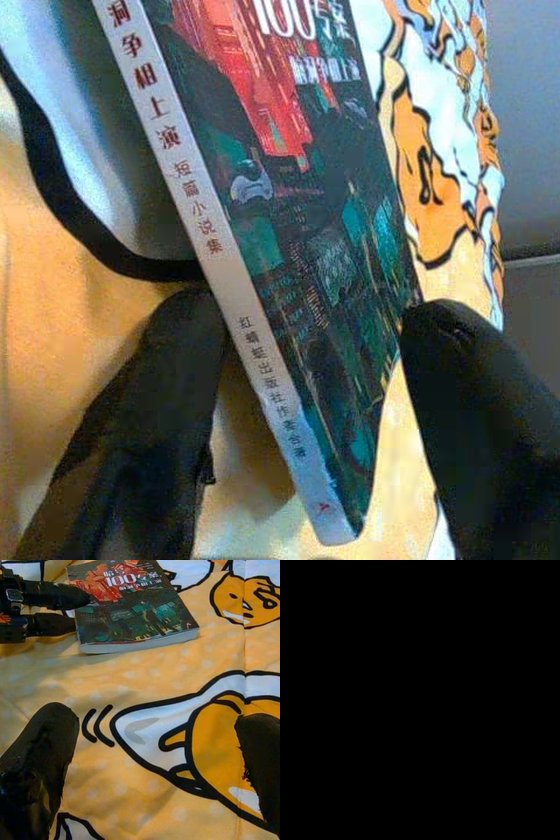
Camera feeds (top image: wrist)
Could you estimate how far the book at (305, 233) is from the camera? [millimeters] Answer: about 125 mm
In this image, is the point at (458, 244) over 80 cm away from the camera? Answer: no
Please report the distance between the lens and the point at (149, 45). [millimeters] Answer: about 86 mm
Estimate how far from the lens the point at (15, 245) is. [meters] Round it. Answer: about 0.08 m
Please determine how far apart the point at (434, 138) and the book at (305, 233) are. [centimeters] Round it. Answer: about 24 cm
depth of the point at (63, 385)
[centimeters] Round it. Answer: about 8 cm
